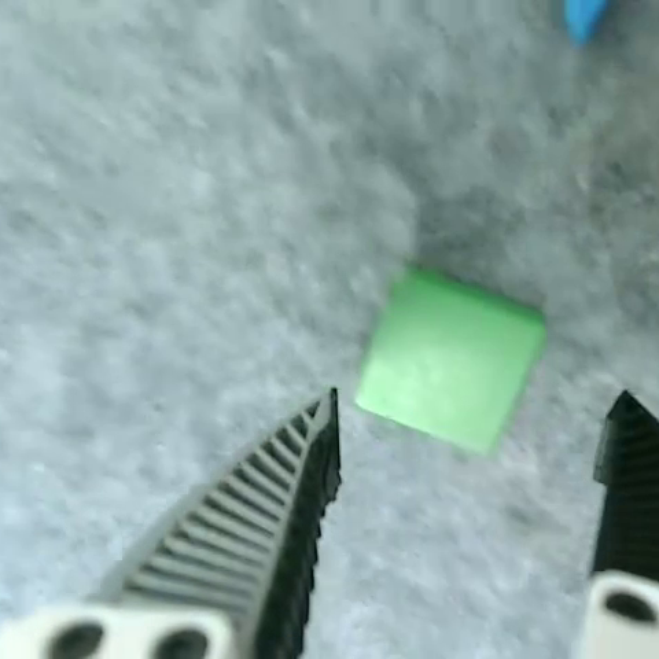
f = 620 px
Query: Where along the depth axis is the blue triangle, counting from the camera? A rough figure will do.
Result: Around 116 mm
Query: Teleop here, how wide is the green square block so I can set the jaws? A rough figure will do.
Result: Around 34 mm
